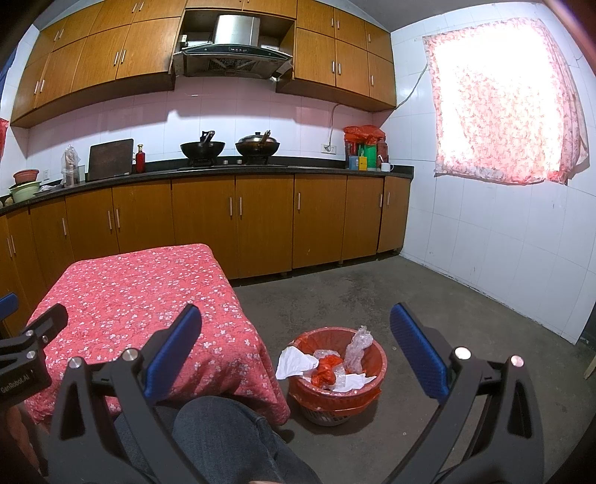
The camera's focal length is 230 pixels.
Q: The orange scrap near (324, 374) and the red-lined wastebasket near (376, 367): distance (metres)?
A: 0.16 m
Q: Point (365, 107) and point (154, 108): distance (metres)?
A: 2.00 m
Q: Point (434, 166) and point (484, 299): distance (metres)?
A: 1.16 m
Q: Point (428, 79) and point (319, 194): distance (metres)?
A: 1.55 m
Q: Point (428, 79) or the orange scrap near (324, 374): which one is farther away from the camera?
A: point (428, 79)
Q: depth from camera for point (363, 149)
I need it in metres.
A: 2.04 m
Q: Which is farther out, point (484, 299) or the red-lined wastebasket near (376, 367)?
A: point (484, 299)
